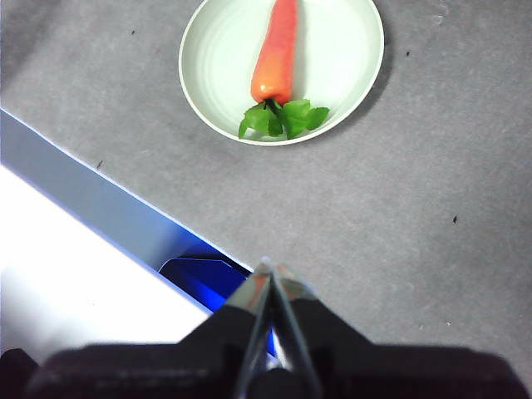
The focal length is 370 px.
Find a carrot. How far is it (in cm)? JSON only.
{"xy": [272, 75], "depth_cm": 33.9}
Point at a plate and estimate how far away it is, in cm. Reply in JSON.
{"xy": [341, 33], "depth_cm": 37.6}
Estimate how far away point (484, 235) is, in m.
0.310
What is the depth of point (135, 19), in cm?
42.7
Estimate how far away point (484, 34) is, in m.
0.353
